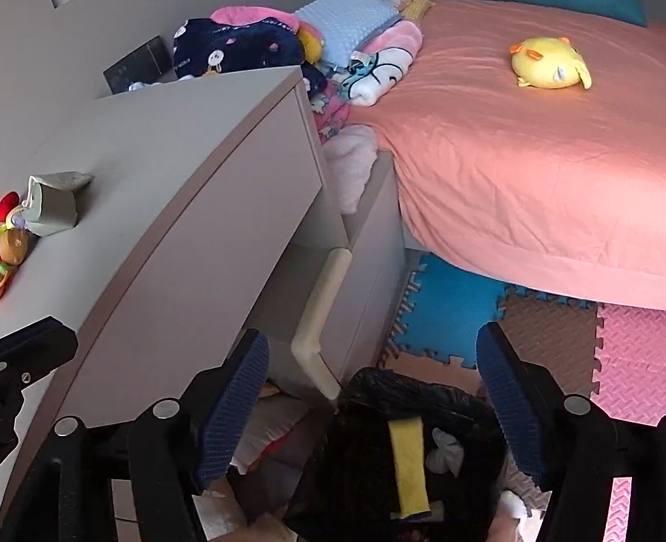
In this image, the depth of the surface at (522, 323) is roughly 89.3 centimeters.
In this image, the depth of the surface at (283, 211) is roughly 43.3 centimeters.
The surface at (115, 148) has a depth from the camera of 37.1 centimeters.
The distance separating the surface at (115, 148) and the surface at (561, 249) is roughly 87.6 centimeters.
In camera coordinates, the surface at (658, 165) has a depth of 52.5 centimeters.
The surface at (471, 282) sits 101.3 centimeters from the camera.
Seen from the camera, the surface at (561, 249) lies at a depth of 74.6 centimeters.
